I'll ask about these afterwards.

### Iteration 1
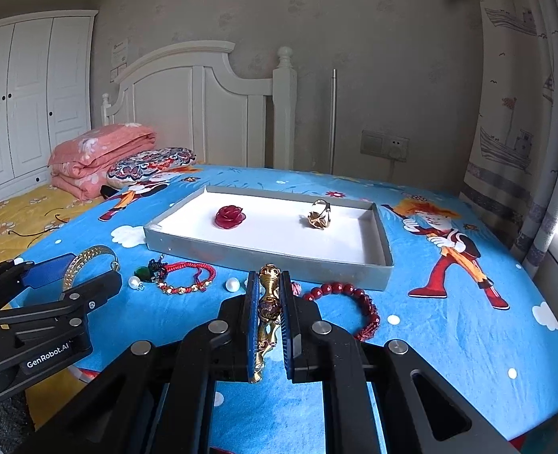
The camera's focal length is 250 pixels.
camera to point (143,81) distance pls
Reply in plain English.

The estimated depth of point (143,81) from the camera is 44 inches.


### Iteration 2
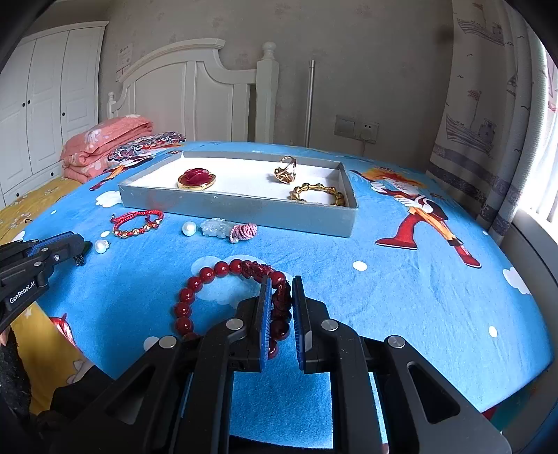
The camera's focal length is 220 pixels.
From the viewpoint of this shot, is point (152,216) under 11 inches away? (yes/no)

yes

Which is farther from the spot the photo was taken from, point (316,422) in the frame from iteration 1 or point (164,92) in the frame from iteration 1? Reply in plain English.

Seen from the camera, of point (316,422) in the frame from iteration 1 and point (164,92) in the frame from iteration 1 the further one is point (164,92) in the frame from iteration 1.

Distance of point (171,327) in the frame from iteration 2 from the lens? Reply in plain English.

The z-distance from the camera to point (171,327) in the frame from iteration 2 is 4 inches.

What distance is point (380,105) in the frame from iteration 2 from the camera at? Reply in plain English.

The camera sees point (380,105) in the frame from iteration 2 at a depth of 26 inches.

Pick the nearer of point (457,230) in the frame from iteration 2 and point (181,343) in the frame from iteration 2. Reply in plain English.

From the camera's viewpoint, the closer of point (457,230) in the frame from iteration 2 and point (181,343) in the frame from iteration 2 is point (181,343) in the frame from iteration 2.

